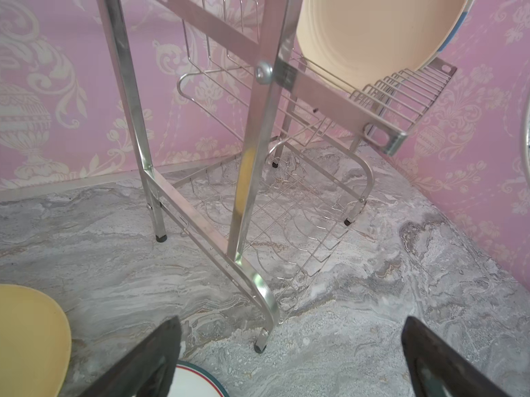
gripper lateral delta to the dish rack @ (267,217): 1.7 inches left
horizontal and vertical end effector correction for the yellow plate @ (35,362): 11.0 inches left, 6.8 inches down
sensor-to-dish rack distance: 18.9 inches
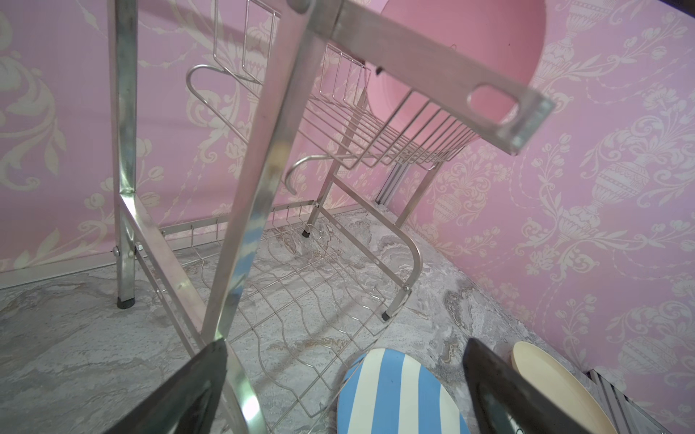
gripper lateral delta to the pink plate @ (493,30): 6.8 inches right
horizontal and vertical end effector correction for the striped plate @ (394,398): 2.8 inches right, 11.0 inches down
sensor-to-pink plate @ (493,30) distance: 10.9 inches
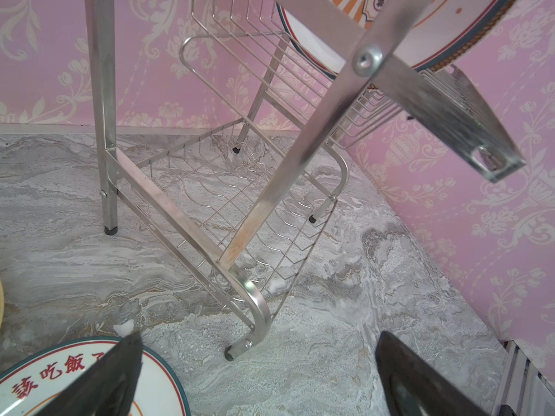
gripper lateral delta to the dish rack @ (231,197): 1.9 inches left
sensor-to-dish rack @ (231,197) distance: 18.8 inches
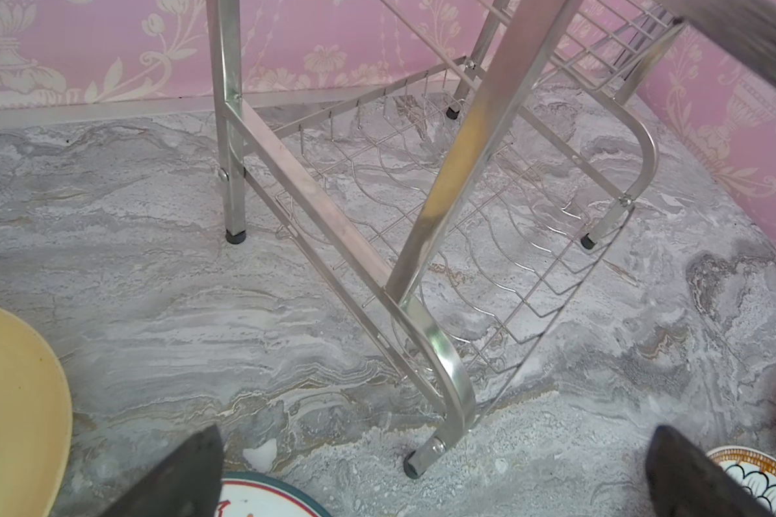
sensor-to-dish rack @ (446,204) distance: 6.7 inches
